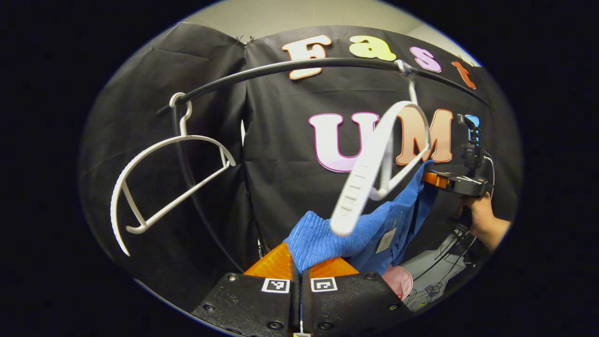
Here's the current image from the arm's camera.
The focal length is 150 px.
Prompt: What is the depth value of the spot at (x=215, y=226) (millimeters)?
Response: 570 millimeters.

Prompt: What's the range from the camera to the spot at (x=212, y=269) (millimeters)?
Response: 470 millimeters.

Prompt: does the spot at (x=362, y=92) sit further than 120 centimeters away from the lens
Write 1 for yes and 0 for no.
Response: 0

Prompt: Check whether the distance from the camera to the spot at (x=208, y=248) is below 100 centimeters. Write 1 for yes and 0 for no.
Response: 1

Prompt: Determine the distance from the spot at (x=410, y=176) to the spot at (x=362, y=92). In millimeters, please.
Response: 483 millimeters.

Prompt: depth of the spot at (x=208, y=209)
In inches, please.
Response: 21.0 inches.

